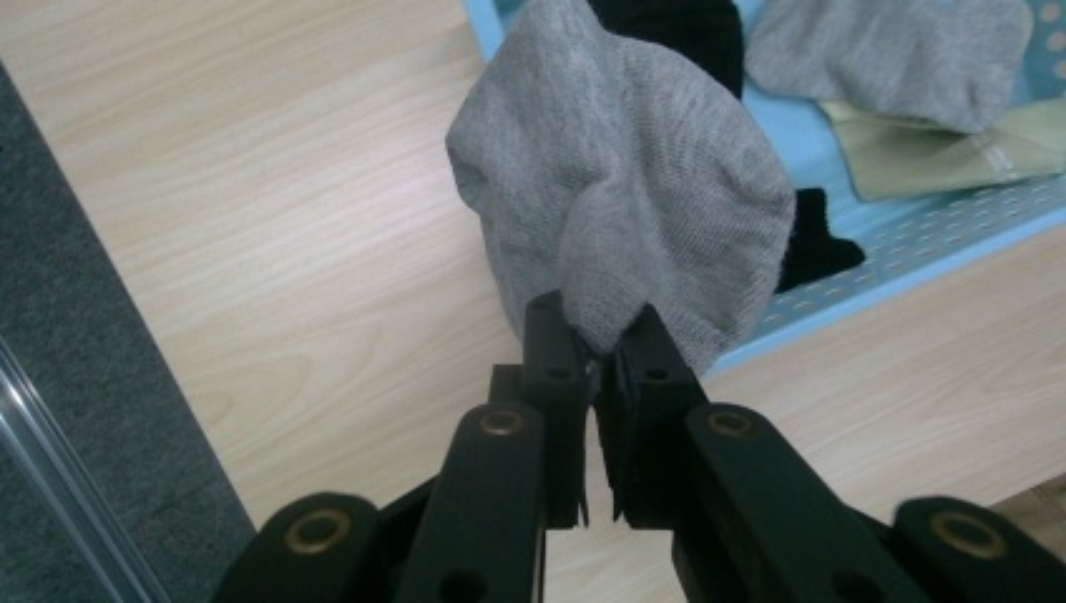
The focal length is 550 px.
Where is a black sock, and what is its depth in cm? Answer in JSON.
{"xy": [820, 257], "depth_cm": 26.8}
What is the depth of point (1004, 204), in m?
0.258
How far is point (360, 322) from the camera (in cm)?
29.6
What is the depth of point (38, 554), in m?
0.954
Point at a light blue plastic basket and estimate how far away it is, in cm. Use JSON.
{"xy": [923, 234], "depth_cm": 26.4}
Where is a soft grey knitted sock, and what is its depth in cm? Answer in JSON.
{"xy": [908, 56], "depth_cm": 26.2}
